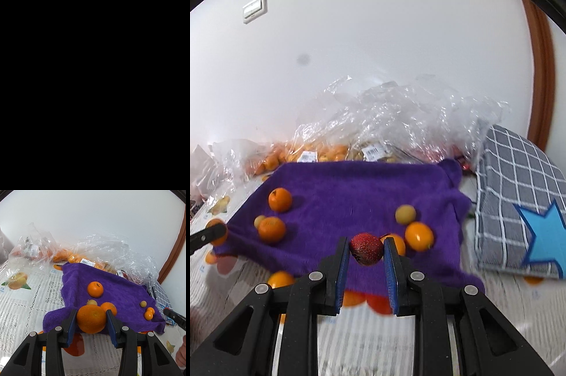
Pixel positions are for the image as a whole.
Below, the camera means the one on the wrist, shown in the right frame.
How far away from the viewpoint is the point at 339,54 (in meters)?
0.342

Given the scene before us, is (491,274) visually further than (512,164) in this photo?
No

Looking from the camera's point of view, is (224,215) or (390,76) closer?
(224,215)

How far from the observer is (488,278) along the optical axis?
16.0cm

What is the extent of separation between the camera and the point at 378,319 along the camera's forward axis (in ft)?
0.469

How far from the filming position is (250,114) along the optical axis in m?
0.432

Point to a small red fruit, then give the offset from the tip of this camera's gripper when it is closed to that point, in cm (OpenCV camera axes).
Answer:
[366, 249], offset (0.0, -0.2, -1.3)

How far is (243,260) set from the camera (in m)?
0.196

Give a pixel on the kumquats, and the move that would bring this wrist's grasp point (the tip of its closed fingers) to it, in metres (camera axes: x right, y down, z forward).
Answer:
(419, 235), offset (0.055, 0.011, 0.065)

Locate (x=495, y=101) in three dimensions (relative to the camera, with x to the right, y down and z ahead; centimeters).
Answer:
(25.3, -18.6, 28.8)

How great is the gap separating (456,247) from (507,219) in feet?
0.375

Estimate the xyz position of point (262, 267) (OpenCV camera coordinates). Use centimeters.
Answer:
(-15.7, 10.9, 18.9)

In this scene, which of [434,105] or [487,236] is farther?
[434,105]

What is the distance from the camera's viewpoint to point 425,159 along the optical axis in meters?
0.336

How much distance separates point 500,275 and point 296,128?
0.520 metres

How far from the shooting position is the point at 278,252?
170 millimetres

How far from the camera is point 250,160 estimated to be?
0.365m

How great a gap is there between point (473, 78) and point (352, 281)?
1.654 feet

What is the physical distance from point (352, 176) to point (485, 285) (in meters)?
0.280
